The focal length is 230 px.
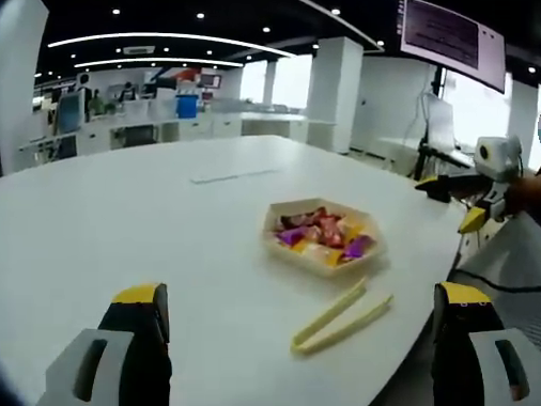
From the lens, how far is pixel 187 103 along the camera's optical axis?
229.3 centimetres

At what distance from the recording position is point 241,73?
5.874 meters

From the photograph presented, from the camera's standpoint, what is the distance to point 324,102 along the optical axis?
418.7 cm

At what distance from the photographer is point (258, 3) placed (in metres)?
2.681

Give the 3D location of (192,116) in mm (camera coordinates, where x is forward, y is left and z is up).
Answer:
(2384, 923, 973)

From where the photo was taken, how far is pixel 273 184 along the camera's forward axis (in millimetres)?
618

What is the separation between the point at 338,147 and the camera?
4.400m

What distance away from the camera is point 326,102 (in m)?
4.136

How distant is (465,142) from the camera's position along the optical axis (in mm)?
2955

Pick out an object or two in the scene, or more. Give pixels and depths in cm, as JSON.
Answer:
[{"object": "pale hexagonal tray", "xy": [273, 227], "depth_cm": 37.9}, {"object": "round white table", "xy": [108, 219], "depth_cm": 37.7}, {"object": "monitor", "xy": [450, 37], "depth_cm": 53.5}]

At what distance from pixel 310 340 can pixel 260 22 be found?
5.034m

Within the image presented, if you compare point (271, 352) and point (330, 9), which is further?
point (330, 9)

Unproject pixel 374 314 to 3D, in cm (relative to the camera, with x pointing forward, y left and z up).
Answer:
(23.2, -12.3, -14.0)

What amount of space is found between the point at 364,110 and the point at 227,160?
15.697 ft

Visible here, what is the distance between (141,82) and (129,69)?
57.9 centimetres

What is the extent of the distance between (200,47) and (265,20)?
8.902ft

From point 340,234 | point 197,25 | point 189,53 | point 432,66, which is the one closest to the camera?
point 340,234

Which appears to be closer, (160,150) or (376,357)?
(376,357)
